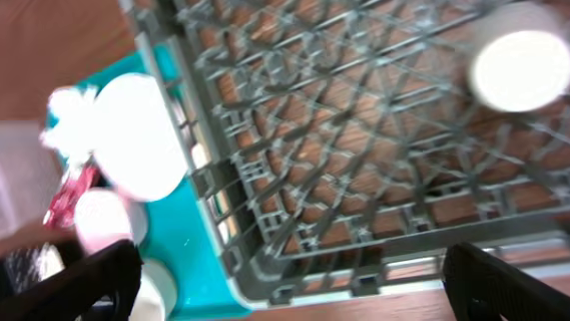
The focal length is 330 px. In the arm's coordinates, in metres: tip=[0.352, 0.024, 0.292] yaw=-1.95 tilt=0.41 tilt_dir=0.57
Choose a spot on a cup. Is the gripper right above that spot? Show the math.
Cup: pixel (521, 60)
Where the gripper would land: (380, 124)
Error right in the picture ≈ 0.096 m
Error up in the picture ≈ 0.063 m
Picture right, in the arm's axes = (cos(yaw), sin(yaw)) = (cos(-1.95), sin(-1.95)) = (-0.370, -0.929)
Picture up, in the arm's axes = (-sin(yaw), cos(yaw)) = (0.929, -0.370)
Move = error right × picture right + error up × picture up = 0.096 × (-0.370, -0.929) + 0.063 × (0.929, -0.370) = (0.023, -0.112) m
Goal = tip + move = (0.352, 0.024) + (0.023, -0.112) = (0.375, -0.088) m
Length of the move = √(0.023² + (-0.112)²) = 0.114 m
Lined up (within 0.02 m)? 0.114 ≥ 0.02, so no
